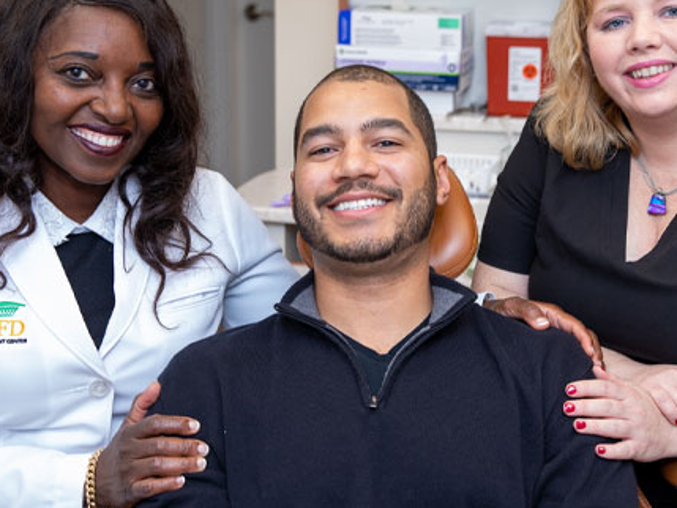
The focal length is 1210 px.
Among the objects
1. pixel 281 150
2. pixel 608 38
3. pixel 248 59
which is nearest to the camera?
pixel 608 38

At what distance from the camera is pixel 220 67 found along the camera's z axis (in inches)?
189

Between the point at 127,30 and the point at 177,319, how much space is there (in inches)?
15.7

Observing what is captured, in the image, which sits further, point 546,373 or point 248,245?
point 248,245

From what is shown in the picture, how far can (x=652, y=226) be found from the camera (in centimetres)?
171

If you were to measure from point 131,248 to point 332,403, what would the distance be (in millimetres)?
405

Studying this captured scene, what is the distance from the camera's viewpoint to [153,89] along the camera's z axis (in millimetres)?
1689

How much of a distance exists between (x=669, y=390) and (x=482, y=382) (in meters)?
0.24

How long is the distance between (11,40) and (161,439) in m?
0.57

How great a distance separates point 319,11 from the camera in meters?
3.23

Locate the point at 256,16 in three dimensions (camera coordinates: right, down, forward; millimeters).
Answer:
(-330, -956, 4883)

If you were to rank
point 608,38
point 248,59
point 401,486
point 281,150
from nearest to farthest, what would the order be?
point 401,486
point 608,38
point 281,150
point 248,59

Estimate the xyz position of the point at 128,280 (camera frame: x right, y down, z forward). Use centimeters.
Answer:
(-29, 4, 165)

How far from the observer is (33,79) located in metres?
1.60

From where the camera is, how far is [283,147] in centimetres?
328

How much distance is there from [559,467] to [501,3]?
1.94 metres

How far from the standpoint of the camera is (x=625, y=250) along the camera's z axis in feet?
5.58

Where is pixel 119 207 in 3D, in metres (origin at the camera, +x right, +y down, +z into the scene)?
(-0.31, -0.07, 1.71)

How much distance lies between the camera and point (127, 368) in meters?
1.64

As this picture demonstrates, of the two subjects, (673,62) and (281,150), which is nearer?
(673,62)

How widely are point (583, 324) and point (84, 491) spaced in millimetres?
719

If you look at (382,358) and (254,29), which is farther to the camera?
(254,29)

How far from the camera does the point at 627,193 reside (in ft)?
5.72
